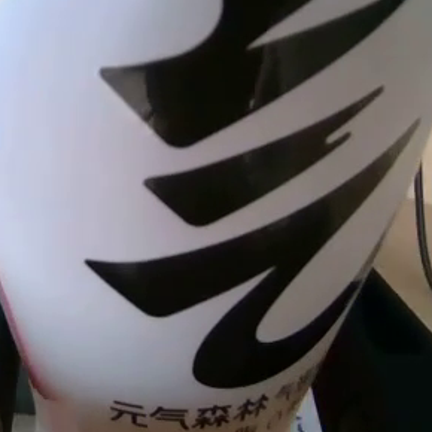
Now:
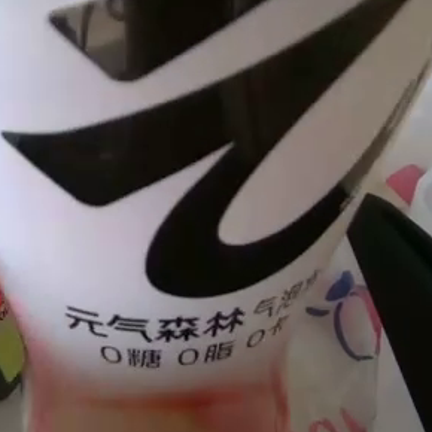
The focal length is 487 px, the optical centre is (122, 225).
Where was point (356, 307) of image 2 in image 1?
hidden
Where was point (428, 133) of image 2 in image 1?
hidden
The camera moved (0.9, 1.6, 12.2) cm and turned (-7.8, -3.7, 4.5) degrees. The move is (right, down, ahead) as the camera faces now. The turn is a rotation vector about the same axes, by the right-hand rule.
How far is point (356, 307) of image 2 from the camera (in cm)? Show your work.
In image 1: hidden, so can't triangulate
Depth by eye: about 16.1 cm
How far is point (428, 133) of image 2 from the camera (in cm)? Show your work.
In image 1: hidden, so can't triangulate
Depth by eye: about 16.4 cm
